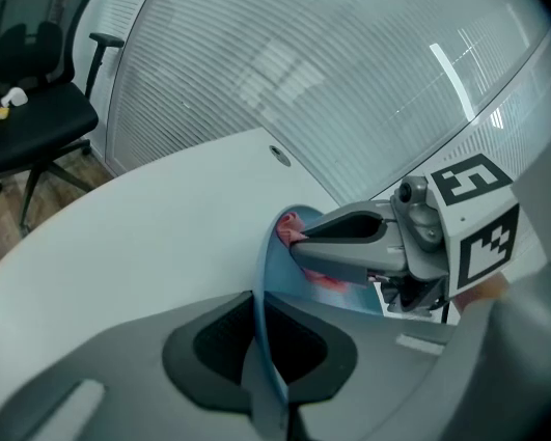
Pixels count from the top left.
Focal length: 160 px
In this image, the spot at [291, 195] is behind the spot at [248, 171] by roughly 6.1 centimeters.
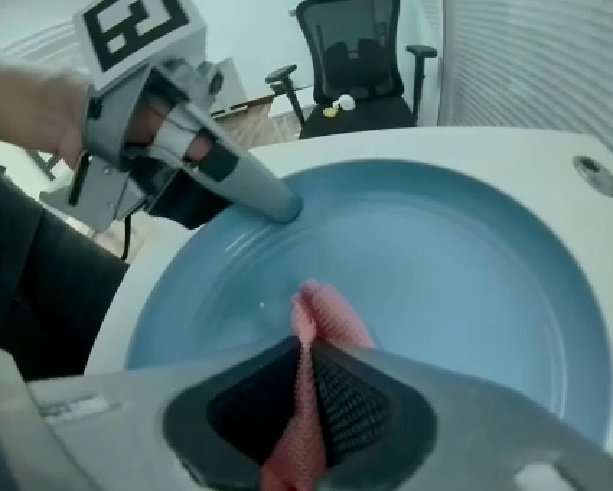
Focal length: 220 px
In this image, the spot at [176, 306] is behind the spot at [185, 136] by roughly 3.3 centimeters.
